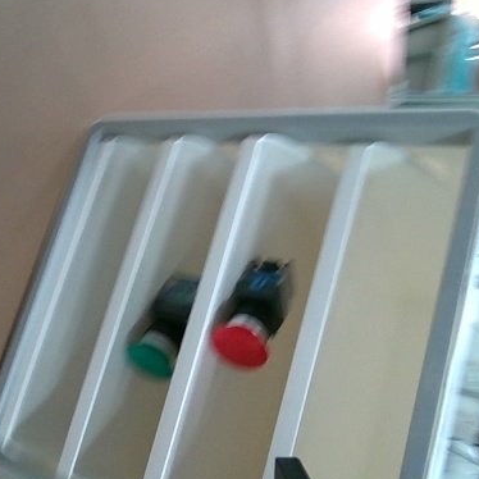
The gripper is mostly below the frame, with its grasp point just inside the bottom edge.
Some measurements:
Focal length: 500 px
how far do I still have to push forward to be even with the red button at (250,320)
Approx. 15.1cm.
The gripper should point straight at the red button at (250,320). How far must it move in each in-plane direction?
Right: 6.1cm; up: 2.7cm.
